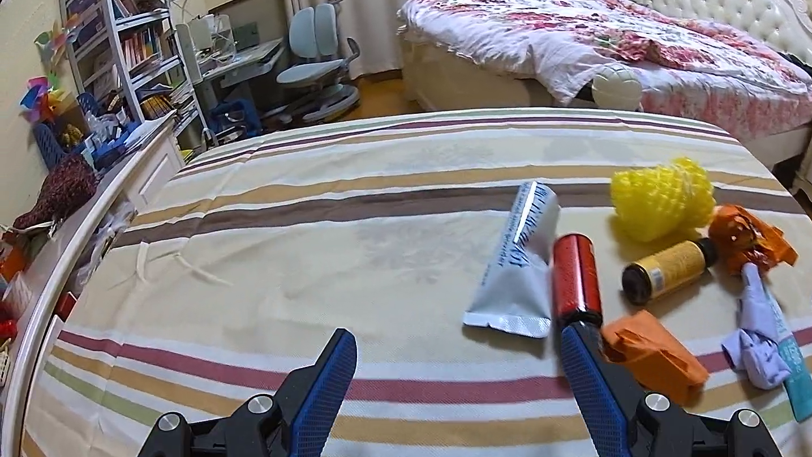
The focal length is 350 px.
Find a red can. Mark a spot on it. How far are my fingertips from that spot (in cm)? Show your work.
Where the fingertips would meet: pixel (456, 336), depth ~ 13.1 cm
Red can: pixel (575, 279), depth ~ 16.2 cm
Forward = object depth - fingertip depth = 16.2 - 13.1 = 3.1 cm
Right of the fingertips ~ 5.8 cm
Down from the fingertips ~ -1.8 cm
Straight-line distance = sqrt(forward**2 + right**2 + down**2) = sqrt(3.1**2 + 5.8**2 + (-1.8)**2) = 6.8 cm
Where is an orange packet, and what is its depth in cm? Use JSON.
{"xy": [656, 361], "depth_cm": 12.8}
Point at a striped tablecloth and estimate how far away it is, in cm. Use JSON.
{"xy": [338, 226], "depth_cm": 23.8}
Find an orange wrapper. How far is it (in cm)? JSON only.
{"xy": [748, 242], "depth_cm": 15.4}
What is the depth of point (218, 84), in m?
1.523
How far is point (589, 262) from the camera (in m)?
0.170
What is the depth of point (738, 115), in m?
0.701
